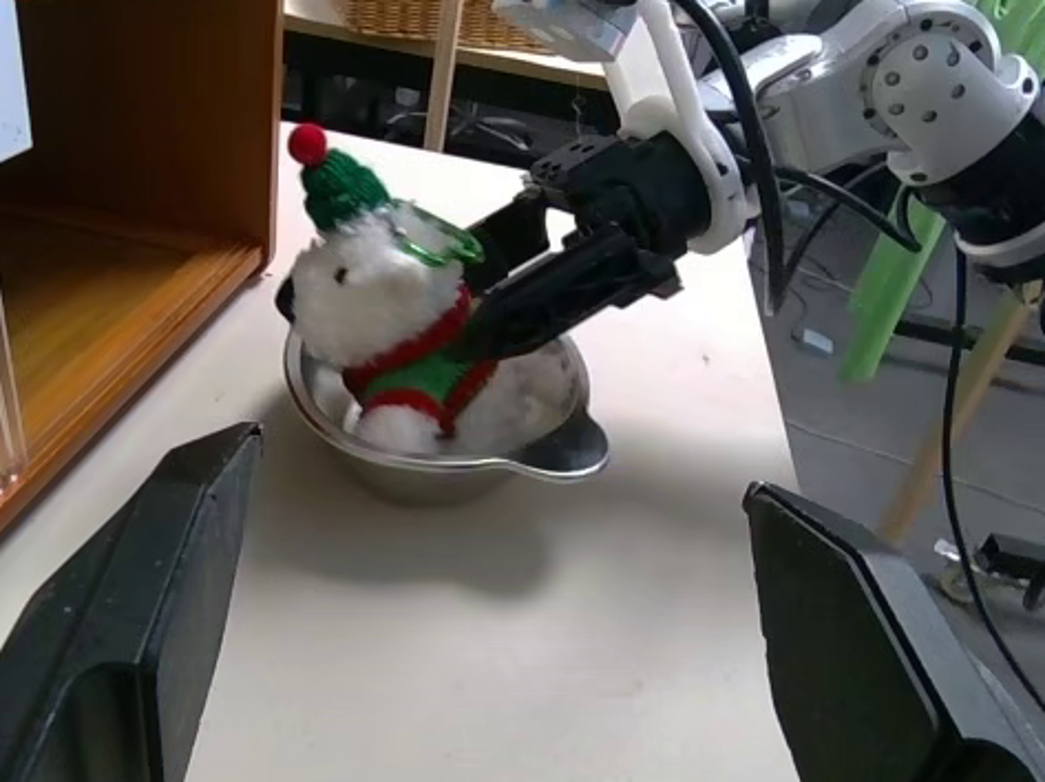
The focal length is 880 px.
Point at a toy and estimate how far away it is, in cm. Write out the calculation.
Pixel: (378, 312)
Edge pixels: (303, 175), (494, 453)
Size in the image = sqrt((494 - 303)**2 + (453 - 175)**2) = 337 px
Physical size ~ 12.2 cm
Distance from the camera = focal length * physical size / size in the image = 880 * 12.2 / 337 = 31.9 cm
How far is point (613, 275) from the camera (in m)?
0.30
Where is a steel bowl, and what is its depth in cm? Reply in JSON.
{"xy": [566, 456], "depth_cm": 31.1}
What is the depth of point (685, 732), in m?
0.26
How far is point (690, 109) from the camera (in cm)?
29.8
